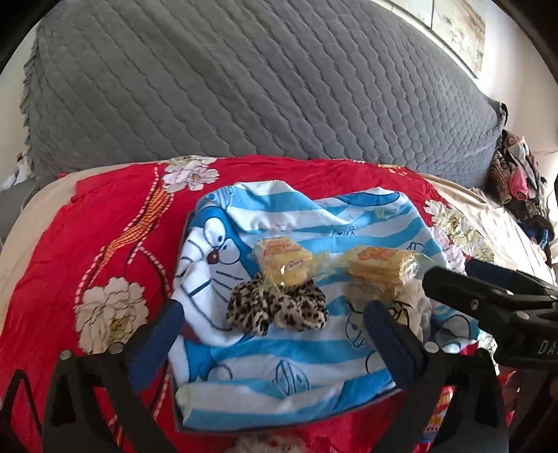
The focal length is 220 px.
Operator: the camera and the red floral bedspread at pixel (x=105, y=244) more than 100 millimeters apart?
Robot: yes
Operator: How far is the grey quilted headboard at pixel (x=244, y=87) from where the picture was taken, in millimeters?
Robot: 378 millimeters
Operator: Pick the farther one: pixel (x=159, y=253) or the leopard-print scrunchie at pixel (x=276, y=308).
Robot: pixel (x=159, y=253)
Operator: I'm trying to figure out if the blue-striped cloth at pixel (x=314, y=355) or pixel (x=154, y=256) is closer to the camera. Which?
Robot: the blue-striped cloth at pixel (x=314, y=355)
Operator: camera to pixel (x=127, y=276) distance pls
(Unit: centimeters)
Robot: 18.6 centimeters
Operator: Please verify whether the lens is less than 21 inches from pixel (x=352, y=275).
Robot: yes
